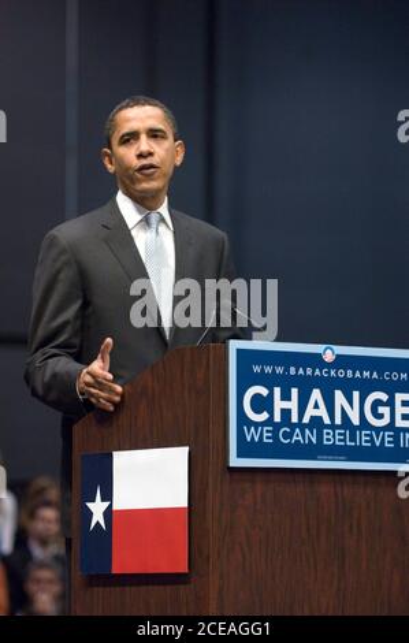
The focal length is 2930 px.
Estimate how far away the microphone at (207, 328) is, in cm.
577.7
